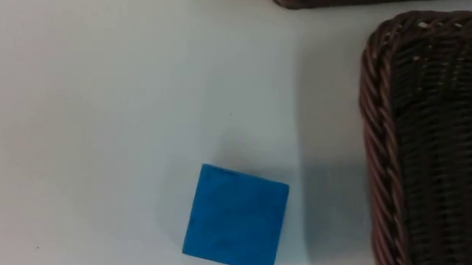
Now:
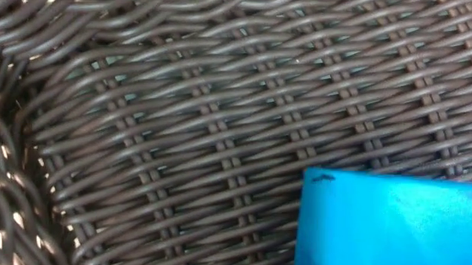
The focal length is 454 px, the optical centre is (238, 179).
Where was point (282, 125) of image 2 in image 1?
out of view
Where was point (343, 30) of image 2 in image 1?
out of view
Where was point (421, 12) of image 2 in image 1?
out of view
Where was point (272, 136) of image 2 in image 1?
out of view
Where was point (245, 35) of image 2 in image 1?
out of view
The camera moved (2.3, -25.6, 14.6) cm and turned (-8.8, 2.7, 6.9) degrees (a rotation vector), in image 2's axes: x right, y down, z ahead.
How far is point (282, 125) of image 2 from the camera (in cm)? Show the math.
In image 1: out of view, so can't triangulate
Depth ≈ 13.4 cm
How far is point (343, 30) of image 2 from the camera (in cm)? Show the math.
In image 1: out of view, so can't triangulate
Depth ≈ 13.7 cm
